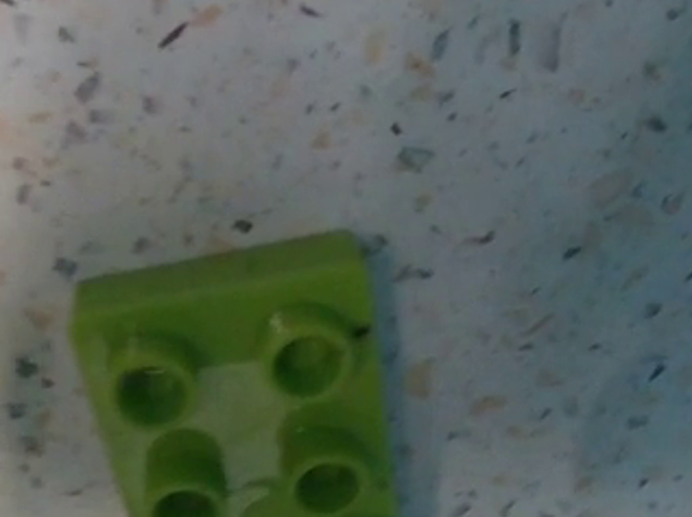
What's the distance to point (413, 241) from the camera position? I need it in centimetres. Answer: Approx. 9.7 cm
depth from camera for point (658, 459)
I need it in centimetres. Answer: Approx. 11.7 cm
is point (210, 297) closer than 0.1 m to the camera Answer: Yes
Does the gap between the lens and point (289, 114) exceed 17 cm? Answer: No
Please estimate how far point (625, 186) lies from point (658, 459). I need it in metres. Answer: Approx. 0.040 m
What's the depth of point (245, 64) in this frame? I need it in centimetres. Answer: Approx. 8.6 cm
